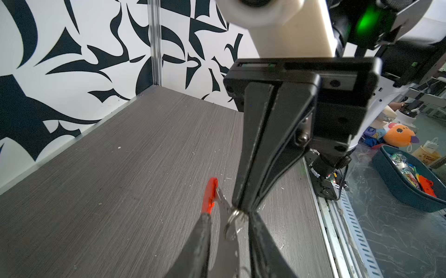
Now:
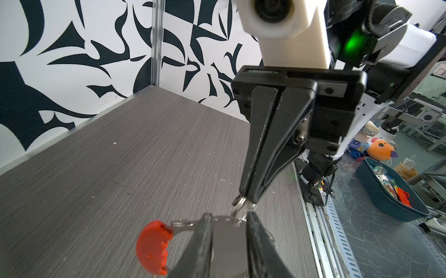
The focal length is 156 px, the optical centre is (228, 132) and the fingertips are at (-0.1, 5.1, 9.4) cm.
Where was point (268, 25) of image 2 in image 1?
[253, 11]
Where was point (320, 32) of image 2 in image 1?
[319, 13]
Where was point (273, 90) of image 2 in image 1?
[268, 87]
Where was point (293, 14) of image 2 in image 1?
out of view
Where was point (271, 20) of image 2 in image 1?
[256, 4]
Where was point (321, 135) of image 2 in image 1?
[328, 133]
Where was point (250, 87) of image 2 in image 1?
[244, 84]
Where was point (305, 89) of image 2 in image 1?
[305, 84]
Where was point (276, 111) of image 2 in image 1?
[271, 111]
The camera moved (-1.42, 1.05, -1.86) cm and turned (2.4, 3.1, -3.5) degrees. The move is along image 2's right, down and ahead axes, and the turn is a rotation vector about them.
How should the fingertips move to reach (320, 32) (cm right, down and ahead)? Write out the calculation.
In image 1: (319, 13)
Lens distortion: small
Corrected for the turn = (319, 13) rotated by (-2.4, -3.1, 3.5) degrees = (312, 31)
Parallax in x = 312 − 320 = -8 px, too small to triangulate
Depth by eye ≈ 9.2 cm
Right of the camera ≈ 5.4 cm
Down from the camera ≈ -5.5 cm
Offset = (right, down, depth) − fingertips = (5.4, -5.5, 9.2) − (-0.1, 5.1, 9.4) = (5.5, -10.6, -0.2) cm
Between the fingers? no
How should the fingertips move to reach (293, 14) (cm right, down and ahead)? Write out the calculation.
In image 1: out of view, so can't triangulate
Depth by eye ≈ 7.5 cm
Right of the camera ≈ 3.1 cm
Down from the camera ≈ -5.4 cm
Offset = (right, down, depth) − fingertips = (3.1, -5.4, 7.5) − (-0.1, 5.1, 9.4) = (3.2, -10.5, -1.9) cm
Between the fingers? no
